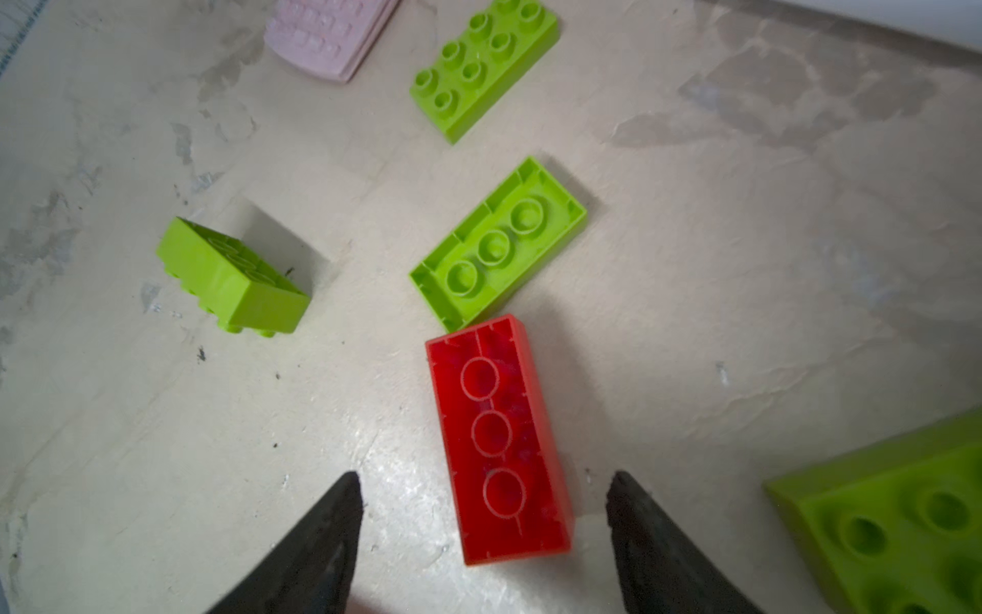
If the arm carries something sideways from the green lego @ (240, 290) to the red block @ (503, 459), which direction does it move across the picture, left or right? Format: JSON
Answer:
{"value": "right"}
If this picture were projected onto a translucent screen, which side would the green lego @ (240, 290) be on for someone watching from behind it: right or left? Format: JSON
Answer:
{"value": "right"}
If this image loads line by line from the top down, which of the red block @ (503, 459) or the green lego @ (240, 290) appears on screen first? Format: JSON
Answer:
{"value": "the green lego"}
